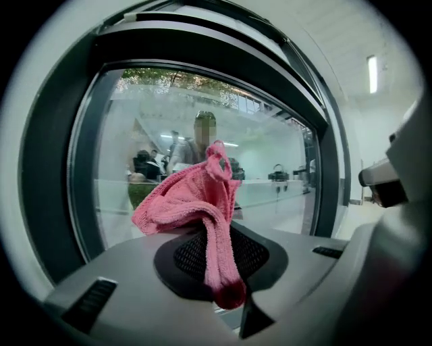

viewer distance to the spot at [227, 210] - 9.1 centimeters
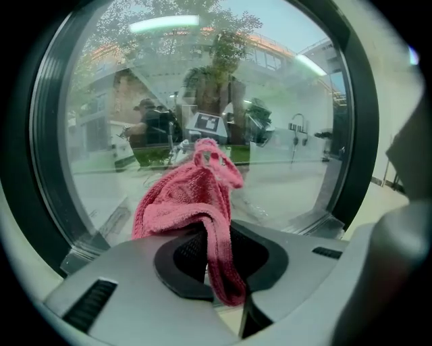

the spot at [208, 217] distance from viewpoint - 8.6 centimeters
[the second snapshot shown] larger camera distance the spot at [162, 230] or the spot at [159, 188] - the spot at [159, 188]
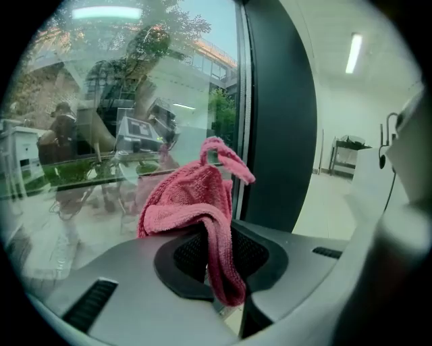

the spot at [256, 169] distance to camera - 16.1 centimeters
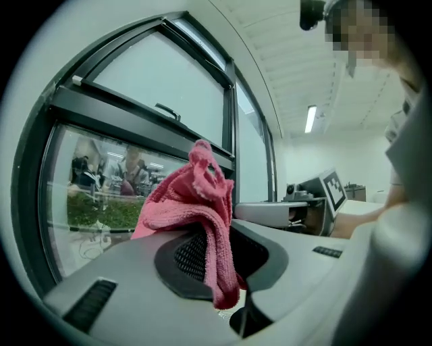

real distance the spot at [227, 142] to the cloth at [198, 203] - 66.9 centimeters
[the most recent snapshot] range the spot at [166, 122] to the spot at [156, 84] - 24.9 centimeters
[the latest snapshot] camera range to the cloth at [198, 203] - 8.8 centimeters
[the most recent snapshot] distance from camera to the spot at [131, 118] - 22.4 centimeters
